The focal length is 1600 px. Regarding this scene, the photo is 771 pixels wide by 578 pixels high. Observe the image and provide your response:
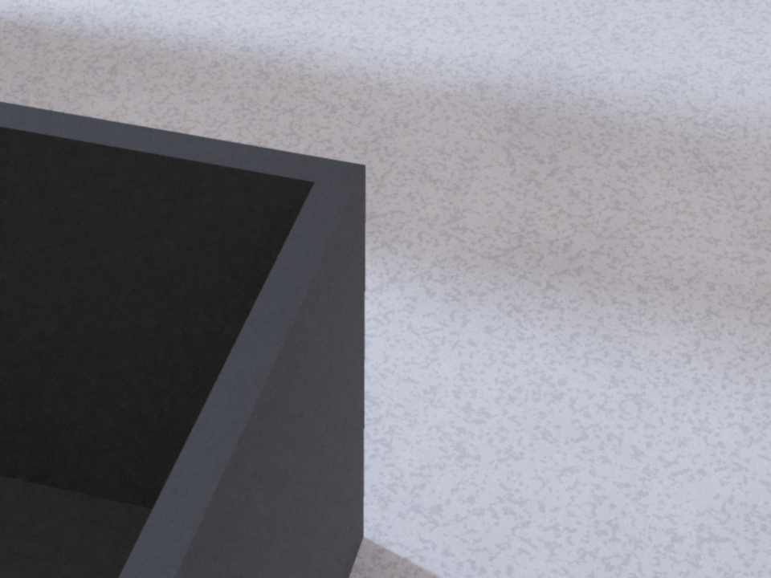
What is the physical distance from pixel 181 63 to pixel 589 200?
0.159 m

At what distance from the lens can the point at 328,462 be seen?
0.352 metres

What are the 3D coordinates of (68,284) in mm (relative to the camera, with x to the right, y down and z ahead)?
(-73, -1, 367)

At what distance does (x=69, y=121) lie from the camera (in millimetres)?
343

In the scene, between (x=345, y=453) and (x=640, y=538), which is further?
(x=640, y=538)

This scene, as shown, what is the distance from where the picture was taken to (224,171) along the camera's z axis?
0.332 meters

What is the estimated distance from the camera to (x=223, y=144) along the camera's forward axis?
337 mm

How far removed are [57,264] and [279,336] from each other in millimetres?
91

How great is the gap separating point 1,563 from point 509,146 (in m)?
0.229

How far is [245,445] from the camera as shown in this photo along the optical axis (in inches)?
10.97

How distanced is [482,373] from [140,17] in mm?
223

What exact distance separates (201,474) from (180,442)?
0.419 ft

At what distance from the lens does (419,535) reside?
0.413 metres

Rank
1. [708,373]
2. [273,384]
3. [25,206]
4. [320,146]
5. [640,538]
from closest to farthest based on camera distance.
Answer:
[273,384], [25,206], [640,538], [708,373], [320,146]

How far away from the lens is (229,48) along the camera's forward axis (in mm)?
582

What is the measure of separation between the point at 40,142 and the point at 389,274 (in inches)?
6.63

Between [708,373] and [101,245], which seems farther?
[708,373]

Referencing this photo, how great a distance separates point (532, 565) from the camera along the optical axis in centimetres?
40.6

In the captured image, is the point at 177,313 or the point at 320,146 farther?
the point at 320,146

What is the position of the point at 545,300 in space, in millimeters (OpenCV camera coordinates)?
(48, 4, 481)

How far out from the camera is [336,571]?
0.383 metres

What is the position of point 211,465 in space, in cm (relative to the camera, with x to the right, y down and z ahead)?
(-2.9, 3.0, 26.9)

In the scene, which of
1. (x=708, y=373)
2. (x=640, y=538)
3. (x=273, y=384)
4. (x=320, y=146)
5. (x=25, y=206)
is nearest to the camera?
(x=273, y=384)
